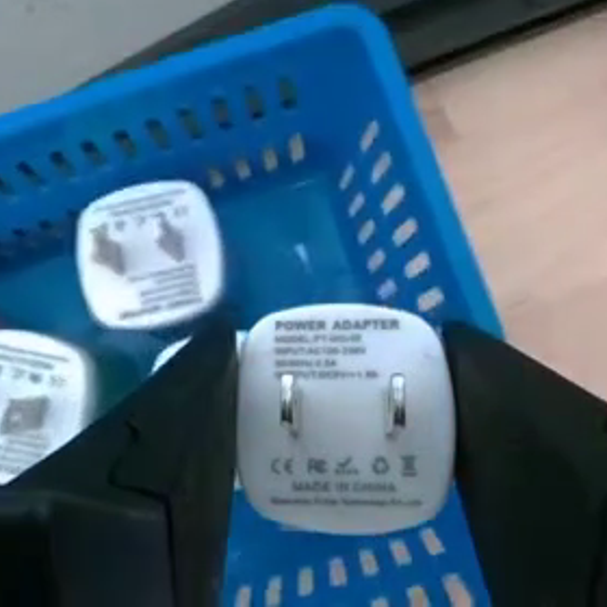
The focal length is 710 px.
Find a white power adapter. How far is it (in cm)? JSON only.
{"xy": [345, 397], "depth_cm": 9.2}
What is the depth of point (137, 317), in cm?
14.3
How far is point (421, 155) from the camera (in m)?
0.124
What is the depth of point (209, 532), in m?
0.078
